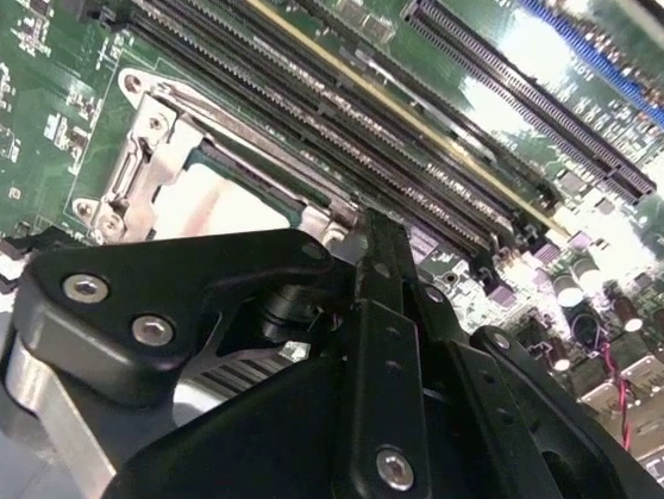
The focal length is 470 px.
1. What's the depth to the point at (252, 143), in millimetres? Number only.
156
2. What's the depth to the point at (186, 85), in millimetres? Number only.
150
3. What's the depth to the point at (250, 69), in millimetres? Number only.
144
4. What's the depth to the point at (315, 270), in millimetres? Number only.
110
